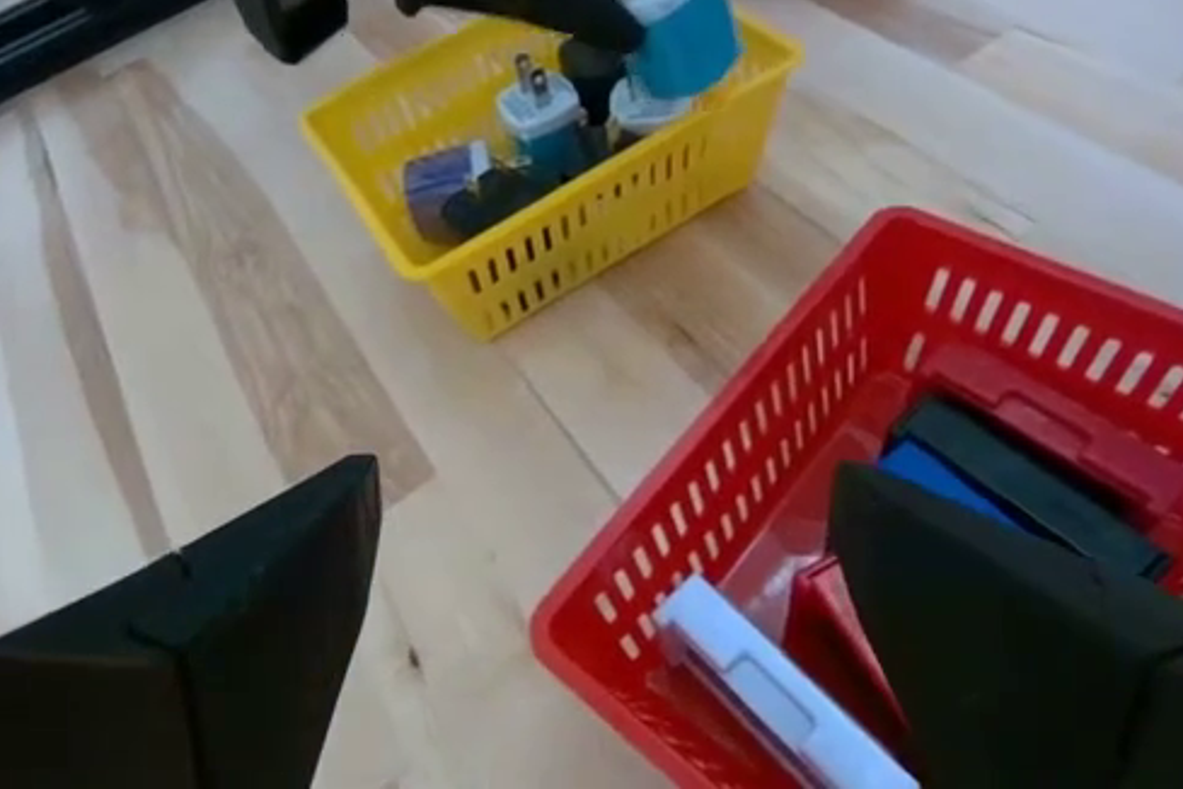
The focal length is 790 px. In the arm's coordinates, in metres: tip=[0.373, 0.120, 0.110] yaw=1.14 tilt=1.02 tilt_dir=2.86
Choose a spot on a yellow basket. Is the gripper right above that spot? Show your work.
Yellow basket: at (414, 110)
Going straight down, the gripper lands at: (683, 698)
Offset right in the picture: about -0.081 m
Offset up in the picture: about 0.224 m
Picture right, in the arm's axes = (cos(yaw), sin(yaw)) = (cos(1.14), sin(1.14)) = (0.418, 0.909)
Picture up, in the arm's axes = (-sin(yaw), cos(yaw)) = (-0.909, 0.418)
Move = offset right * picture right + offset up * picture up = -0.081 * (0.418, 0.909) + 0.224 * (-0.909, 0.418) = (-0.237, 0.020) m
Target = tip + move = (0.373, 0.120) + (-0.237, 0.020) = (0.136, 0.140) m
Distance to move = sqrt((-0.237)^2 + 0.020^2) = 0.238 m
Lined up (within 0.02 m)? 0.238 >= 0.02, so no
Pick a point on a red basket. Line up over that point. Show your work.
Red basket: at (925, 289)
Going straight down, the gripper lands at: (683, 698)
Offset right in the picture: about 0.080 m
Offset up in the picture: about 0.096 m
Picture right, in the arm's axes = (cos(yaw), sin(yaw)) = (cos(1.14), sin(1.14)) = (0.418, 0.909)
Picture up, in the arm's axes = (-sin(yaw), cos(yaw)) = (-0.909, 0.418)
Move = offset right * picture right + offset up * picture up = 0.080 * (0.418, 0.909) + 0.096 * (-0.909, 0.418) = (-0.054, 0.113) m
Target = tip + move = (0.373, 0.120) + (-0.054, 0.113) = (0.319, 0.233) m
Distance to move = sqrt((-0.054)^2 + 0.113^2) = 0.125 m
Lined up before the move (within 0.02 m)? 0.125 >= 0.02, so no
